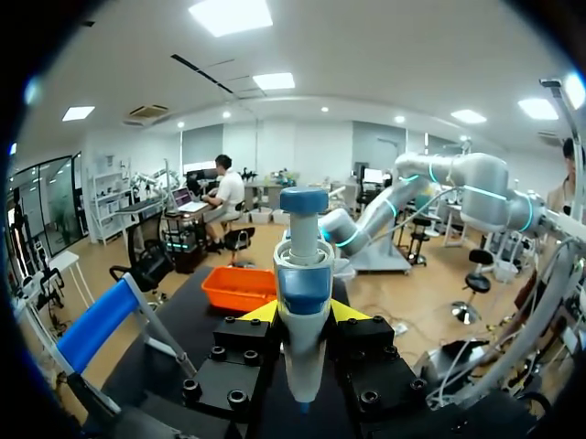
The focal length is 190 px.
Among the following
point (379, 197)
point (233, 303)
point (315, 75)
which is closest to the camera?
point (233, 303)

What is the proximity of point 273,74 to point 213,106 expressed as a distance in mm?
1781

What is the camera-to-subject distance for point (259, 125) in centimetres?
476.2

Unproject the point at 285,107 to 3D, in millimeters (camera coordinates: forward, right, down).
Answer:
(3737, -390, -2719)

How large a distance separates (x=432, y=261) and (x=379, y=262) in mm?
1046

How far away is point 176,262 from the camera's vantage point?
2157mm

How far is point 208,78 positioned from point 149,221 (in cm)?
228.7

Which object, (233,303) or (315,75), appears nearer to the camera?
(233,303)

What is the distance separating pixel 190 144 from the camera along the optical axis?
16.011 ft

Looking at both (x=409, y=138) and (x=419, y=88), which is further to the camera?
(x=409, y=138)

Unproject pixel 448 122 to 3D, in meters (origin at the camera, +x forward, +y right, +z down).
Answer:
(3.004, 3.322, -2.442)

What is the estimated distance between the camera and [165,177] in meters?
2.581

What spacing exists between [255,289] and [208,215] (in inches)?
78.13

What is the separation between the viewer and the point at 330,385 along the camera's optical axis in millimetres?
358

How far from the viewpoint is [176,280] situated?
1890mm

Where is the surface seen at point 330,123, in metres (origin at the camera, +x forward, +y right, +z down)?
(4.675, 0.740, -2.863)

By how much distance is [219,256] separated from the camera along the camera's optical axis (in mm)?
2533

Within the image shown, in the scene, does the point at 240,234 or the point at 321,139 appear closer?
the point at 240,234

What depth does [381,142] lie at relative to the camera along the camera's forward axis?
484.5 centimetres

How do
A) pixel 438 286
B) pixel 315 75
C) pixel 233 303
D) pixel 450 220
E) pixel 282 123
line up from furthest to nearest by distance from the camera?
1. pixel 282 123
2. pixel 450 220
3. pixel 315 75
4. pixel 438 286
5. pixel 233 303

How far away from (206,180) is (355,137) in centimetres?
435.8

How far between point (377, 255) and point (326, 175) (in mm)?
3237

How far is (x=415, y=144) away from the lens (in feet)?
15.466
